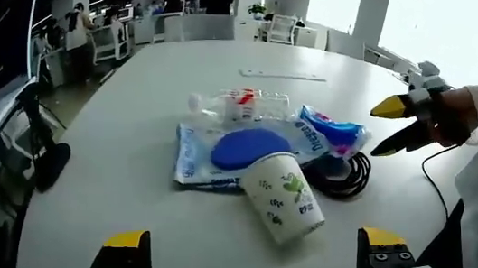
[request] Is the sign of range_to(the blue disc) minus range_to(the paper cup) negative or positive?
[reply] positive
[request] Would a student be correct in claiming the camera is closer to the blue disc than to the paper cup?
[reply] no
